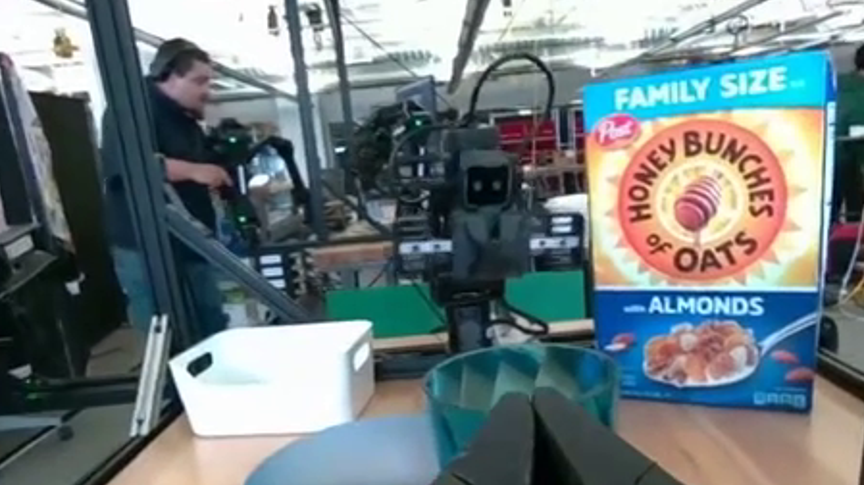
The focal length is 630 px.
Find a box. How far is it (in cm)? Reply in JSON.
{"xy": [705, 135], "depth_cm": 54.0}
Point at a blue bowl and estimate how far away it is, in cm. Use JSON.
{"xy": [368, 459], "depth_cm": 46.7}
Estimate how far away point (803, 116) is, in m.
0.504
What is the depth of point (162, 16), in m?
4.181
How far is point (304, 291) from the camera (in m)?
2.140
